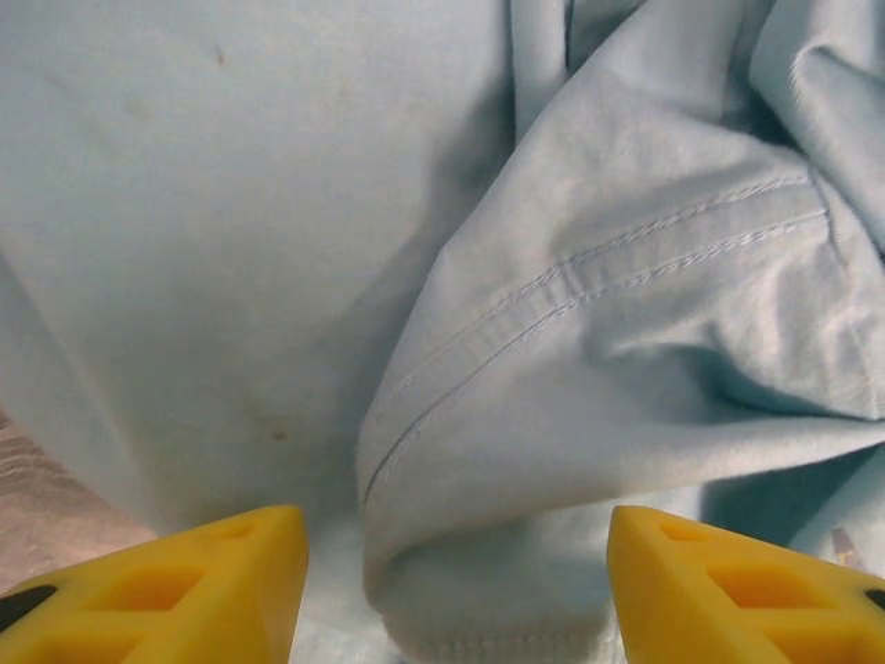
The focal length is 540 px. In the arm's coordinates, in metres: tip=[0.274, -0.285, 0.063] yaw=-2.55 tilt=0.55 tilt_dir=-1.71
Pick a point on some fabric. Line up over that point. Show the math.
Fabric: at (278, 220)
Where the gripper would land: (456, 537)
Offset right in the image ~ -0.027 m
Offset up in the image ~ 0.054 m
Image right, in the arm's axes = (cos(yaw), sin(yaw)) = (cos(-2.55), sin(-2.55)) = (-0.830, -0.558)
Image up, in the arm's axes = (-sin(yaw), cos(yaw)) = (0.558, -0.830)
Move = offset right * image right + offset up * image up = -0.027 * (-0.830, -0.558) + 0.054 * (0.558, -0.830) = (0.053, -0.030) m
New position = tip + move = (0.274, -0.285) + (0.053, -0.030) = (0.327, -0.315) m
Length of the move = sqrt(0.053**2 + (-0.030)**2) = 0.061 m
Lined up already (within 0.02 m)? 0.061 >= 0.02, so no
